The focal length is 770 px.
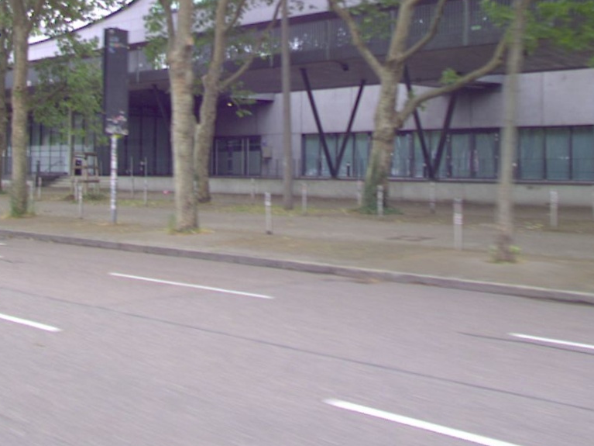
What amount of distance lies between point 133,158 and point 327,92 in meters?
13.8

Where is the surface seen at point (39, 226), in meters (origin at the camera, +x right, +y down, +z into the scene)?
(-6.58, 0.08, 19.47)

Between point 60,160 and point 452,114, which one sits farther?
point 60,160

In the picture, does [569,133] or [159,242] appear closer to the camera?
[159,242]

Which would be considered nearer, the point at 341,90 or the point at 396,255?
the point at 396,255

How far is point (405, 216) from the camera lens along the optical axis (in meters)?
21.4

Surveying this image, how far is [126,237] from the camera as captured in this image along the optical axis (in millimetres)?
16596

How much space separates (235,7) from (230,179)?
9087 millimetres

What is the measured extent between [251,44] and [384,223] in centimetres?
1202

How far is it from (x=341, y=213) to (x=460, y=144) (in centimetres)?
2029

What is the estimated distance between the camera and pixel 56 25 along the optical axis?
39.6 meters

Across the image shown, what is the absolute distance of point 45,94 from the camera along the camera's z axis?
3670 centimetres

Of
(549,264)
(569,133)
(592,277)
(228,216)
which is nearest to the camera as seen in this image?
(592,277)

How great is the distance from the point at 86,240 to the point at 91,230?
66.6 inches

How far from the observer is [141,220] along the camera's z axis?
68.3ft

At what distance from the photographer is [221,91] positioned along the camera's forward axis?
2680 cm

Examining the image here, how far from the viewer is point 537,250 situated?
14051 mm

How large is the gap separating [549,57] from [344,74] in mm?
9363

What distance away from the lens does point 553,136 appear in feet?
125

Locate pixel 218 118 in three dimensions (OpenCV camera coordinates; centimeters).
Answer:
(-540, -689, 5171)

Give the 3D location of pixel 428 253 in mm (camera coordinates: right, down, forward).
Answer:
(2256, 486, 13680)

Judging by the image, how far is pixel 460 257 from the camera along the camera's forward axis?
1265 cm

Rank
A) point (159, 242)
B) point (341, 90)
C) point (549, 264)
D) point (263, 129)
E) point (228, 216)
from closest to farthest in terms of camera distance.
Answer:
point (549, 264) < point (159, 242) < point (228, 216) < point (341, 90) < point (263, 129)
